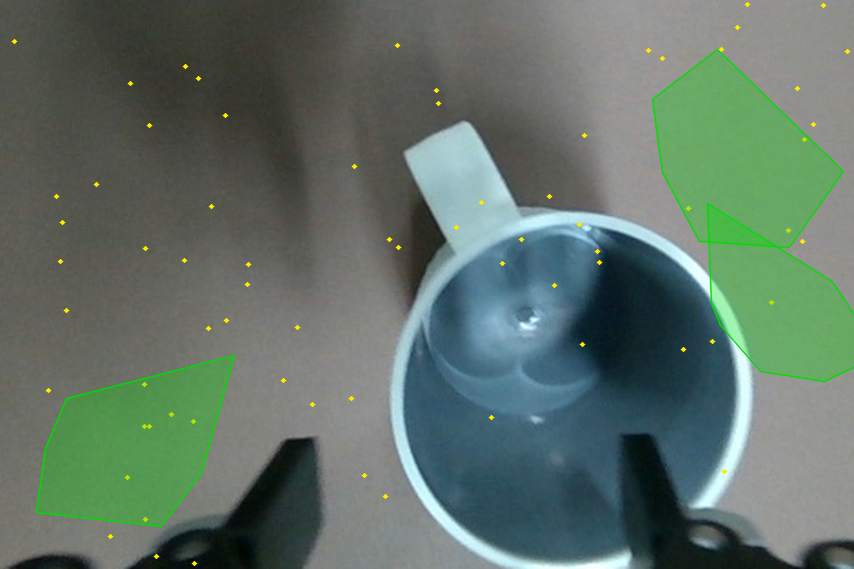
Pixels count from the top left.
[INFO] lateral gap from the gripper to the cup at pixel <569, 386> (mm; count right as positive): 29
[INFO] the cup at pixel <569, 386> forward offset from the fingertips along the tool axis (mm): 71
